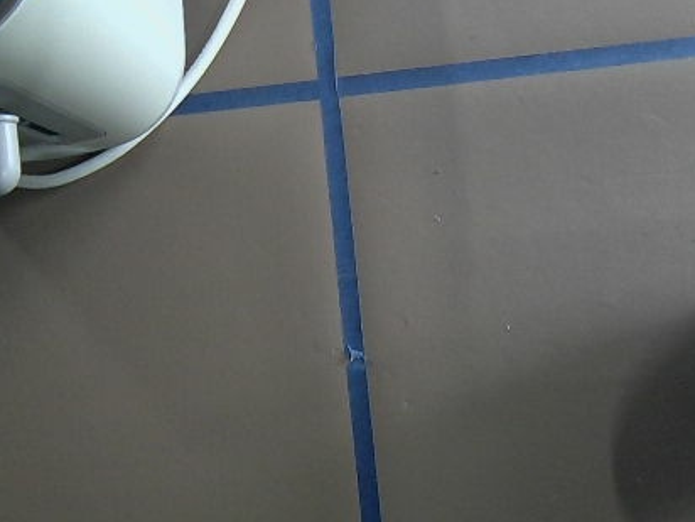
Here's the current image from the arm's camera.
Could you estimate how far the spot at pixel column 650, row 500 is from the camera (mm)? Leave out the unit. 370
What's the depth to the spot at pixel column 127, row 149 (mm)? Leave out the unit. 372
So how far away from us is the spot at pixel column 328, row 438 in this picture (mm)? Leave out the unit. 374
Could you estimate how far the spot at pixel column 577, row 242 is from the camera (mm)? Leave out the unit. 369
